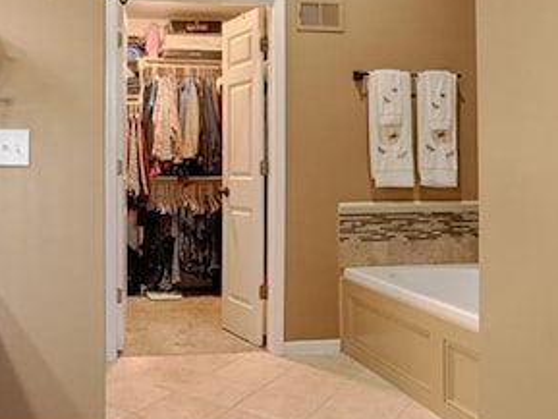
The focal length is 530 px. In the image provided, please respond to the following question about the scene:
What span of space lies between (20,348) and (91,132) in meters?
0.88

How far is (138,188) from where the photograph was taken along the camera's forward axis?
449cm

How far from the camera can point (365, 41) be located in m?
3.41

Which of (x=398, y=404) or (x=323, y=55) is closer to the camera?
(x=398, y=404)

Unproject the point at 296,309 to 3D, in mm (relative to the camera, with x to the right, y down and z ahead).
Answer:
(72, 595, 3369)

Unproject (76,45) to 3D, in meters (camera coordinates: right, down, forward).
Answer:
(-0.77, -0.63, 1.89)

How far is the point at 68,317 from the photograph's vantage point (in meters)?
1.96

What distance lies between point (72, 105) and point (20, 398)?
1.15 m

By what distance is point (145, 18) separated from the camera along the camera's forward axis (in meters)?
4.63

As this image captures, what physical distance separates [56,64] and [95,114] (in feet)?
0.80

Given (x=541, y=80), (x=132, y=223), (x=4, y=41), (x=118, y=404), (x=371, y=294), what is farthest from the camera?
(x=132, y=223)

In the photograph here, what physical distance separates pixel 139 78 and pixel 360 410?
10.4 ft

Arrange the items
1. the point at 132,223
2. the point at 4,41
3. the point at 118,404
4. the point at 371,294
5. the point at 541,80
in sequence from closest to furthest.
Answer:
1. the point at 541,80
2. the point at 4,41
3. the point at 118,404
4. the point at 371,294
5. the point at 132,223

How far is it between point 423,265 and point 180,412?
1833mm

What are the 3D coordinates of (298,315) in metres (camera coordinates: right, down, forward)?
(0.08, 0.63, 3.38)

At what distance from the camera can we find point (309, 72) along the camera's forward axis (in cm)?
329

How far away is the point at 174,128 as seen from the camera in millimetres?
4493

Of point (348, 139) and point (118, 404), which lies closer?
point (118, 404)

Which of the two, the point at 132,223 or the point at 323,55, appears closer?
the point at 323,55

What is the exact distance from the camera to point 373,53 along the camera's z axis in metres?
3.44

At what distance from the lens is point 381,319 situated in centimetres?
310

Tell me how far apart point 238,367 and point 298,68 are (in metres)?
1.77

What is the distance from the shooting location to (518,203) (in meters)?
1.03
